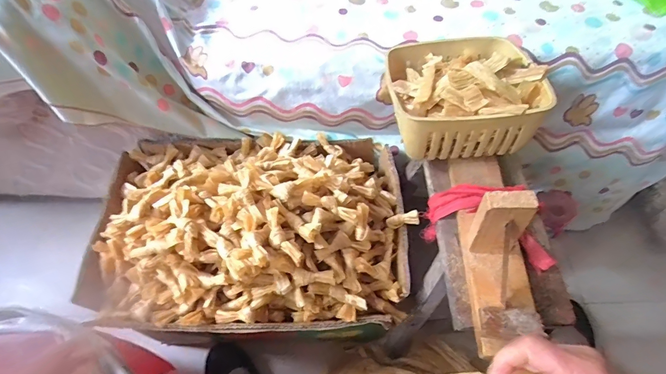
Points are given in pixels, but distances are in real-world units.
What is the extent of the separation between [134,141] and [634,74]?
0.809 meters

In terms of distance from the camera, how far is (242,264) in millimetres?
458

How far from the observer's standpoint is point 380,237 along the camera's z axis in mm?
546

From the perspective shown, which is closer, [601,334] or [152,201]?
[152,201]

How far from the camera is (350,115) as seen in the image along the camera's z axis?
611mm

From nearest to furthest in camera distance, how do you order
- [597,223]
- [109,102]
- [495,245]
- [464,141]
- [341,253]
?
[495,245]
[464,141]
[341,253]
[109,102]
[597,223]

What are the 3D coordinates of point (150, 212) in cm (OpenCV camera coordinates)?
(-26.2, 3.7, 53.5)

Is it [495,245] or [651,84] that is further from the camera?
[651,84]

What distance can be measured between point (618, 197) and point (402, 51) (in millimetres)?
514

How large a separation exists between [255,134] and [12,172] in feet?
1.870

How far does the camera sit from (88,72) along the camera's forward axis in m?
0.532

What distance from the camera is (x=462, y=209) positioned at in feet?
1.457

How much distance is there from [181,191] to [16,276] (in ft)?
2.576

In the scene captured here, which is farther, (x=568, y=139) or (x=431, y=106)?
(x=568, y=139)

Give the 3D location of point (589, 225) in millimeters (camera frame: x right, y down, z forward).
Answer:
(548, 82, 795)

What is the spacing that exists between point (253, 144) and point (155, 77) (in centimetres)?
18.4

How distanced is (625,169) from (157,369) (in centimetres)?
85.4

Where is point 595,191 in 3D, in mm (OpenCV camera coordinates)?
(482, 9, 684)

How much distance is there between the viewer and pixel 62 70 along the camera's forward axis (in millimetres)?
512

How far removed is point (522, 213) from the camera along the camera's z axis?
0.336 m

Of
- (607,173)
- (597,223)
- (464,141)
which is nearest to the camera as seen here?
(464,141)

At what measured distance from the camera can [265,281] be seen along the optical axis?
48.3cm

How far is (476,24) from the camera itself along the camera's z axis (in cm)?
59.7
